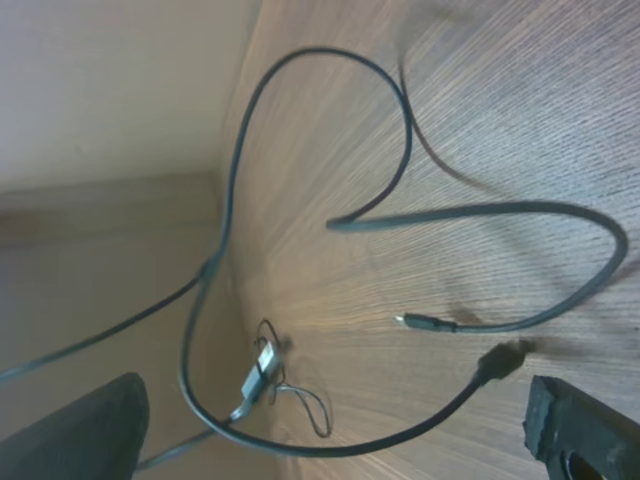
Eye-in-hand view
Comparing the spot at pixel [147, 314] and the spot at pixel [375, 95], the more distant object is the spot at pixel [147, 314].
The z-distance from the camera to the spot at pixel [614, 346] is 17.8 cm.
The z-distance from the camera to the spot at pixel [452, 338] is 28.3 cm.
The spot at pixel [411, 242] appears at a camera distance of 30.8 cm.
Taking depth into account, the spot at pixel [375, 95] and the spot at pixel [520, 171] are 14.3 cm apart.
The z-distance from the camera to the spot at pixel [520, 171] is 20.8 cm.
